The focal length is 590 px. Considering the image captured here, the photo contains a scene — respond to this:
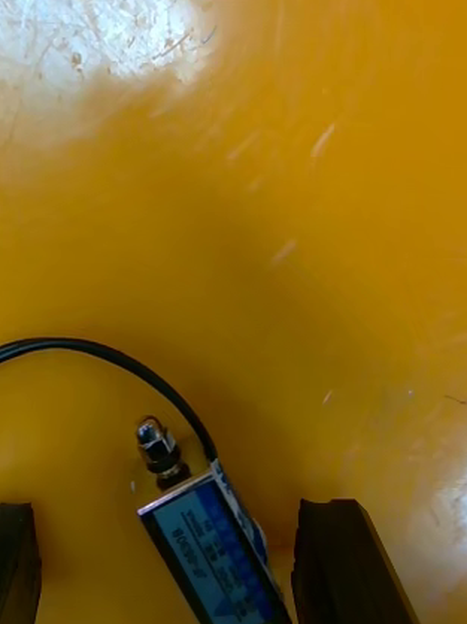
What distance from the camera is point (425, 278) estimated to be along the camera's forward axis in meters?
0.108

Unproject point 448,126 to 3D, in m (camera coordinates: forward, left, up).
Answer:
(0.102, -0.037, 0.032)

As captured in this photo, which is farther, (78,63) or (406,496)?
(406,496)

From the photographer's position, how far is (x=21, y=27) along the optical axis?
0.084m

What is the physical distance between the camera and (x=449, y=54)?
0.098 metres

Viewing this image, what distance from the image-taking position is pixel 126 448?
0.347 ft

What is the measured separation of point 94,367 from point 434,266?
6.2 cm

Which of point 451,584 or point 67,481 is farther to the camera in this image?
point 451,584

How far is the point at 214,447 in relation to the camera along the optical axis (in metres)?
0.107

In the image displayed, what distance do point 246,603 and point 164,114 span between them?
0.080 meters

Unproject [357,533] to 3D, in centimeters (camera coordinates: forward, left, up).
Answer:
(9.8, -1.9, -3.4)

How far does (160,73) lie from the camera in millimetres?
90

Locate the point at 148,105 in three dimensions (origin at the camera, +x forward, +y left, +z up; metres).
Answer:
(0.091, 0.014, 0.033)

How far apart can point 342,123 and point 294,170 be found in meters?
0.011

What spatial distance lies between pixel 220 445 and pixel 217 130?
0.055 metres

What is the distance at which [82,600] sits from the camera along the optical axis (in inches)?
4.40

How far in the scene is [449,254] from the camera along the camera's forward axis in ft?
0.353

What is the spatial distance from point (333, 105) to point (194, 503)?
0.068 metres

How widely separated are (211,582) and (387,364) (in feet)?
0.156

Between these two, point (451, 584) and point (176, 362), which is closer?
point (176, 362)

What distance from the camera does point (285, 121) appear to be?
96mm
